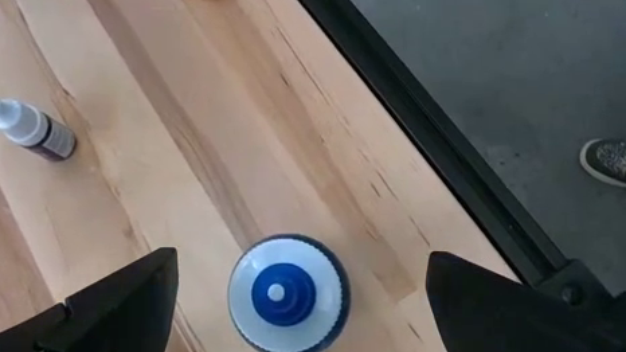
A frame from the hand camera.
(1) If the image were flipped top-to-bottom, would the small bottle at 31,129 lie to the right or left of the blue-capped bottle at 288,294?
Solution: left
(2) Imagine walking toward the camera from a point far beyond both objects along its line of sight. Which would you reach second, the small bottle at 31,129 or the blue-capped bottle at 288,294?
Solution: the blue-capped bottle
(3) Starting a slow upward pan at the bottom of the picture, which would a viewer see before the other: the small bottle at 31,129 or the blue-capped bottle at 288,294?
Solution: the blue-capped bottle
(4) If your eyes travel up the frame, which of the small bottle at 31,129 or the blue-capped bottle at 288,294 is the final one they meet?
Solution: the small bottle
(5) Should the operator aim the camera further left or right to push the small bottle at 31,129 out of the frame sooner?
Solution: right
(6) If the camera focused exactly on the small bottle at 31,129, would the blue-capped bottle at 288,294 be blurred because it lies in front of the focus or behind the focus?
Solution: in front of the focus
